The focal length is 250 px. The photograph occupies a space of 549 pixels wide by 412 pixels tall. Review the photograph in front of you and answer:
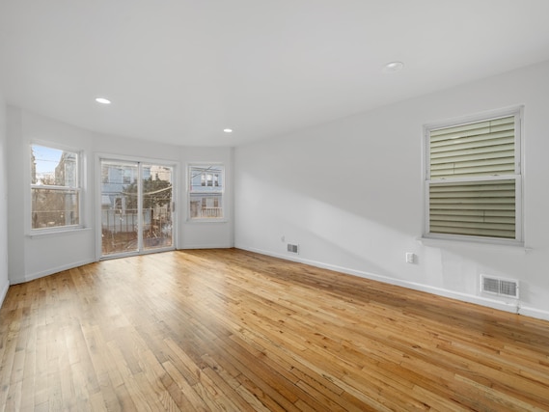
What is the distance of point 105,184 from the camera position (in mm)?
5140

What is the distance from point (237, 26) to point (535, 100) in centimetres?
302

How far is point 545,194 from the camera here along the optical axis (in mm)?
2453

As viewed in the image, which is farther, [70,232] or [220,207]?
[220,207]

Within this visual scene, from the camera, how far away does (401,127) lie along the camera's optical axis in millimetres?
3410

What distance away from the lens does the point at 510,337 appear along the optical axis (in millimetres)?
2172

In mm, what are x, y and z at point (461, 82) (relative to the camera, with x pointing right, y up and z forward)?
(2179, 1437, 2861)

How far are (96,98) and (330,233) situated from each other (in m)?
3.91

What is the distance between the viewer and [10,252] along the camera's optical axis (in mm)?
3586

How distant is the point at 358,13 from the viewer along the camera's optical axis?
1799 mm

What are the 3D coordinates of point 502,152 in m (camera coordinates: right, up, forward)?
(2.57, 0.60, 2.77)

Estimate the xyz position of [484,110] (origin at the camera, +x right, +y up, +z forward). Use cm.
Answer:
(238, 108, 278)

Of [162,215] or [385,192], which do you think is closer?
[385,192]

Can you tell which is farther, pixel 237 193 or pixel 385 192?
pixel 237 193

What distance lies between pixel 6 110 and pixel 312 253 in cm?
505

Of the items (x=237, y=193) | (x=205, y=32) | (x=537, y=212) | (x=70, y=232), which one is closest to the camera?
(x=205, y=32)

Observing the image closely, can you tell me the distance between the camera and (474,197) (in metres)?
2.96

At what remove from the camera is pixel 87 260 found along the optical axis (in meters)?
4.74

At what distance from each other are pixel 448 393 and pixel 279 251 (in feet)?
12.5

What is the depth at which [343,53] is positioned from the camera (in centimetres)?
228

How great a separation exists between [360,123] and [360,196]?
113 centimetres

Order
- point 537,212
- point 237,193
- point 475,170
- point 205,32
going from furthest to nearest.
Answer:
point 237,193
point 475,170
point 537,212
point 205,32

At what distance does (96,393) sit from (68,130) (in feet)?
14.6
